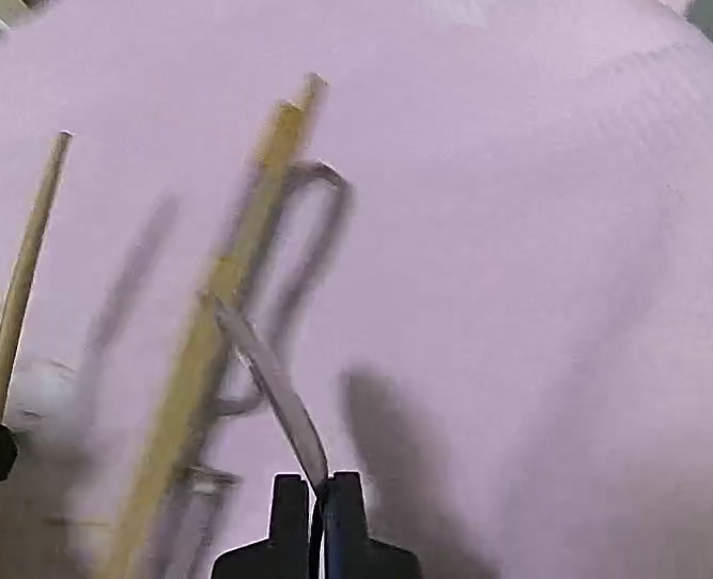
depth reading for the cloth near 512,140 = 0.188 m.
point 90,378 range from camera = 0.203 m.
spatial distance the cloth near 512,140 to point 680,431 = 0.099 m.
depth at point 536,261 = 0.164 m.
